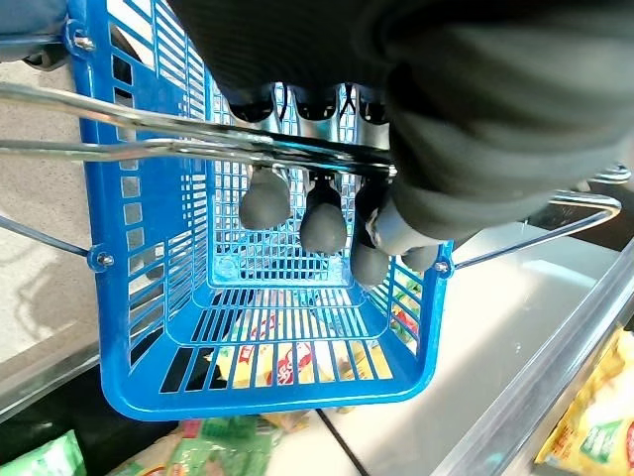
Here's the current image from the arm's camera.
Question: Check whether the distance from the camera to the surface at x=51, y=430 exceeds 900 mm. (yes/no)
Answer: no

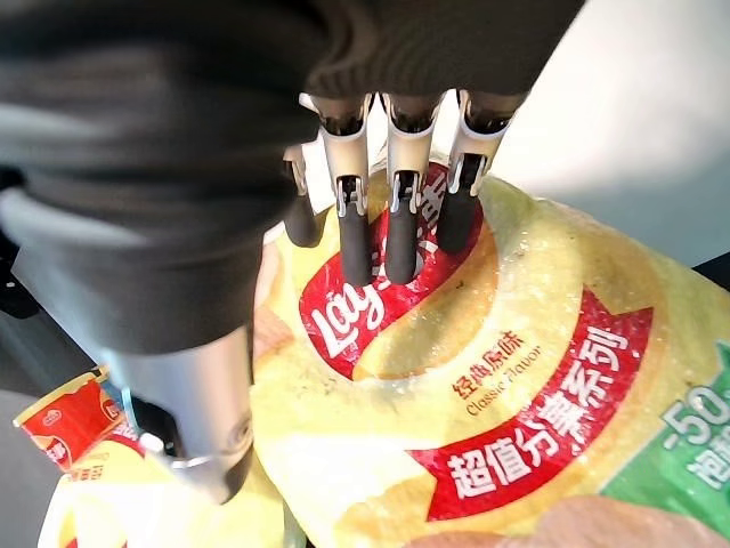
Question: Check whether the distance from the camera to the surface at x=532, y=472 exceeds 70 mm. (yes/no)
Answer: yes

